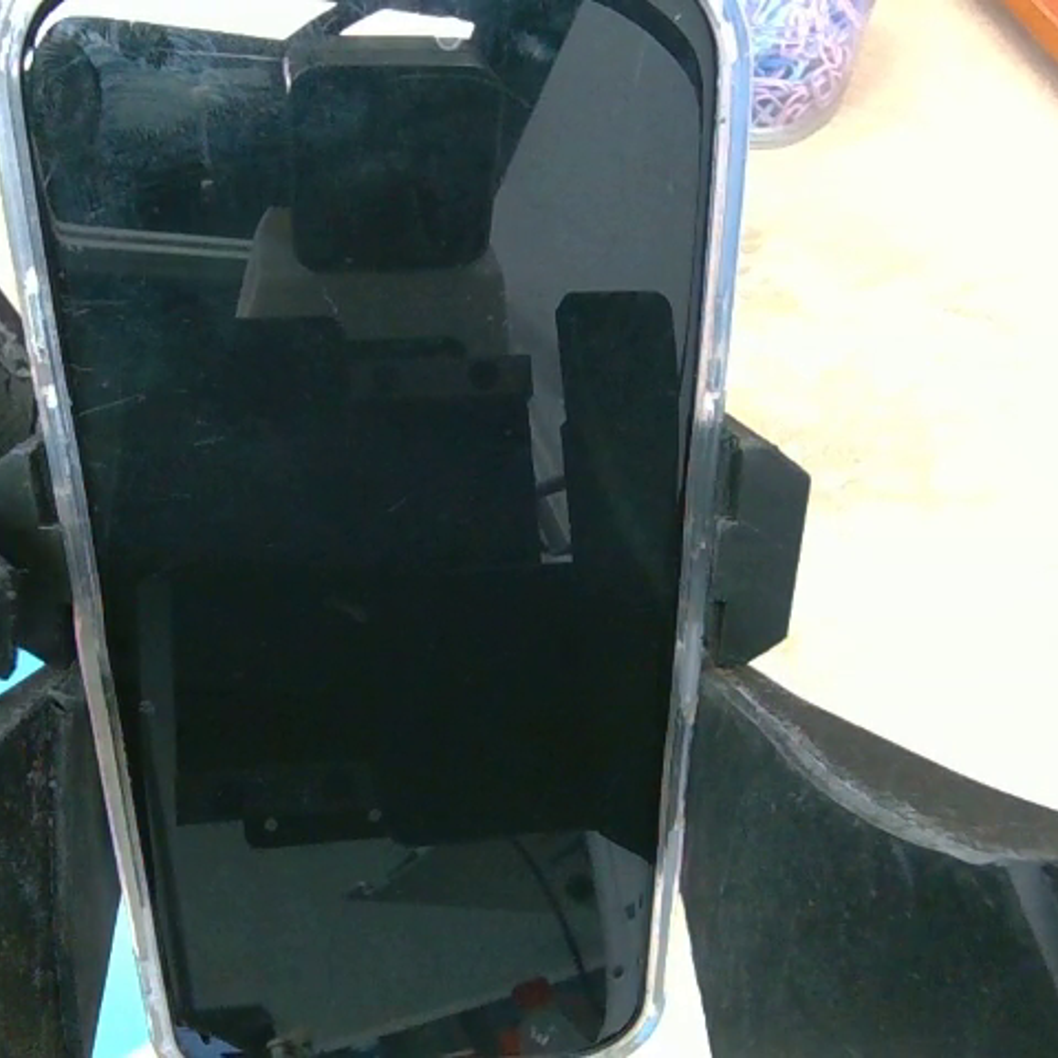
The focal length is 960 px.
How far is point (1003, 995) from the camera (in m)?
0.060
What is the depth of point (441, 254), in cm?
9.8
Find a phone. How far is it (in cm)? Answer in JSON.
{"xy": [373, 221], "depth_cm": 9.6}
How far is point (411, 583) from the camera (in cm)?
10.9
